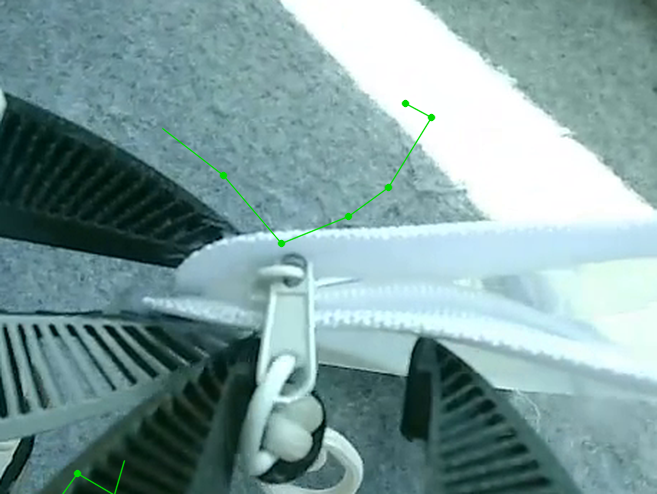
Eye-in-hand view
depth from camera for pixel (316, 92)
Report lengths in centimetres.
I'd estimate 36.6 cm.

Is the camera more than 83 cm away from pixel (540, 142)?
no

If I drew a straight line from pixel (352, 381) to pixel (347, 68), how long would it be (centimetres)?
They're about 18.1 cm apart.

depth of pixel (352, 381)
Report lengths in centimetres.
Pixel (352, 381) sits about 30.5 cm away.

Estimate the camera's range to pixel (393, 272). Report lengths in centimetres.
Maybe 15.0 cm.

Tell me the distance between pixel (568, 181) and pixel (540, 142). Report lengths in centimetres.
2.7 cm or so.

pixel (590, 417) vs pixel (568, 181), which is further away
Pixel (568, 181) is more distant.

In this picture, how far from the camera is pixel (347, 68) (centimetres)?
I'd say 37.5 cm.

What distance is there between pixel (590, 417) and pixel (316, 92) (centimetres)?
That's roughly 21.9 cm.

